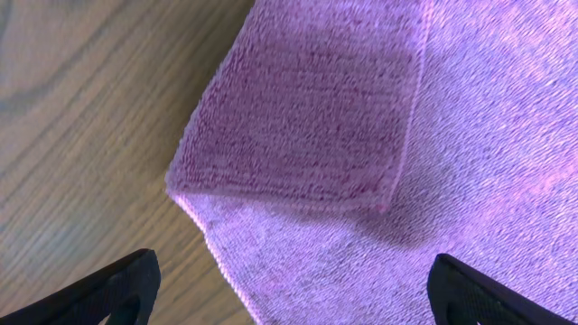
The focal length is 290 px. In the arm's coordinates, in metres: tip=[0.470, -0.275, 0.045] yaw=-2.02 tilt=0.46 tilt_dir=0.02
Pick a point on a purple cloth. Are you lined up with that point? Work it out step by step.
Purple cloth: pixel (328, 266)
Going straight down, the gripper lands at: (309, 230)
Offset right in the image ≈ 0.009 m
Offset up in the image ≈ -0.017 m
Image right, in the arm's axes = (cos(yaw), sin(yaw)) = (cos(-2.02), sin(-2.02)) = (-0.434, -0.901)
Image up, in the arm's axes = (-sin(yaw), cos(yaw)) = (0.901, -0.434)
Move = offset right · image right + offset up · image up = 0.009 · (-0.434, -0.901) + (-0.017) · (0.901, -0.434) = (-0.019, -0.001) m
Target = tip + move = (0.470, -0.275) + (-0.019, -0.001) = (0.451, -0.276) m
Length of the move = √((-0.019)² + (-0.001)²) = 0.019 m
Lined up (within 0.02 m)? 0.019 < 0.02, so yes
